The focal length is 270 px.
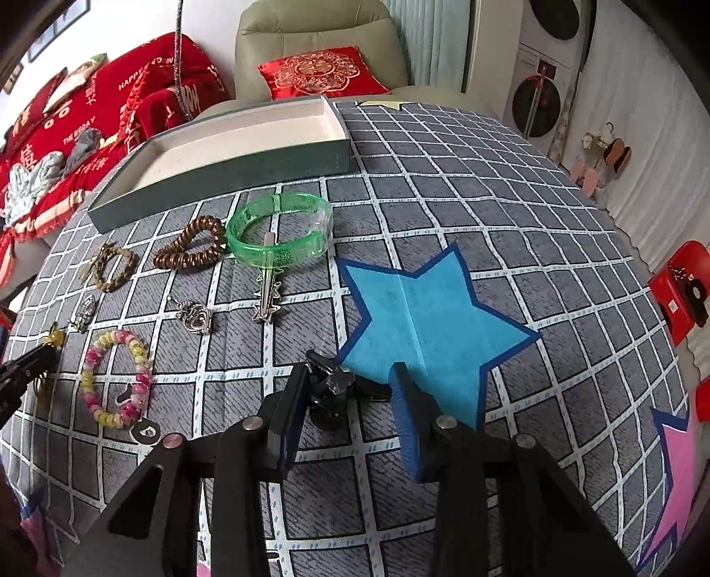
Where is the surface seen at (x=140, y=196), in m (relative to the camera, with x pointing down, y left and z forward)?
(-0.103, 0.200, 0.191)

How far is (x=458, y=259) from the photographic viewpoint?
17.2cm

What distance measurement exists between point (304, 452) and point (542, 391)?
0.427ft

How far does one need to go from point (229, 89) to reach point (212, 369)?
5.700ft

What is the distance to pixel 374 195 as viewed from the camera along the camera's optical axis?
0.698 feet

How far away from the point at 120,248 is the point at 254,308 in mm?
166

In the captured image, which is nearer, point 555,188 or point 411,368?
point 411,368

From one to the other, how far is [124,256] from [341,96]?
0.82m

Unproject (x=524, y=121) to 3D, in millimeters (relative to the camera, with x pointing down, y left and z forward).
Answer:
(-1037, -1010, 1054)

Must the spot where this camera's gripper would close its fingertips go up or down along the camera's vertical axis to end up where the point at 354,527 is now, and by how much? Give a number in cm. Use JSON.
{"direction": "down", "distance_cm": 5.9}

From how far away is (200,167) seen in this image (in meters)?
0.19

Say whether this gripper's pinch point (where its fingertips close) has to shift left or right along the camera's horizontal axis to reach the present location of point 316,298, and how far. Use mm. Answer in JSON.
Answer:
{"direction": "left", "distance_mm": 19}

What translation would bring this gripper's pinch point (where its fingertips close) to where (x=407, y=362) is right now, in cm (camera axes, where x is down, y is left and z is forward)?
(-0.7, -2.9, 0.4)

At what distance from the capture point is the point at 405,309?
150 millimetres

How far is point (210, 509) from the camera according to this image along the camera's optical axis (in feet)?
0.29

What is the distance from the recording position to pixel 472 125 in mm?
351

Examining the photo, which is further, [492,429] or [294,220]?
[294,220]

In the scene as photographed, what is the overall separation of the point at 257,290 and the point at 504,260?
170 millimetres

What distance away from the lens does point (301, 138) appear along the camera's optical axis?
0.941 feet

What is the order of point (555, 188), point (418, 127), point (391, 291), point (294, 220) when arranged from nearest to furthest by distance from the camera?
point (391, 291) < point (294, 220) < point (555, 188) < point (418, 127)

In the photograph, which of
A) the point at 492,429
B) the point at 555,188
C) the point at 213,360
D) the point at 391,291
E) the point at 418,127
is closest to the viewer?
the point at 492,429

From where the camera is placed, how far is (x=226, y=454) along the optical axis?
6.1 centimetres

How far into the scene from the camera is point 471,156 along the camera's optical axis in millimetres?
270

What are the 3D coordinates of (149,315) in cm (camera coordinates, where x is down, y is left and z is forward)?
(0.8, 13.3, 14.9)

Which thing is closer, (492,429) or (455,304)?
(492,429)

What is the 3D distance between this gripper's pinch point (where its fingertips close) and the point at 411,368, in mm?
31

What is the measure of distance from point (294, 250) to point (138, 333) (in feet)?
0.39
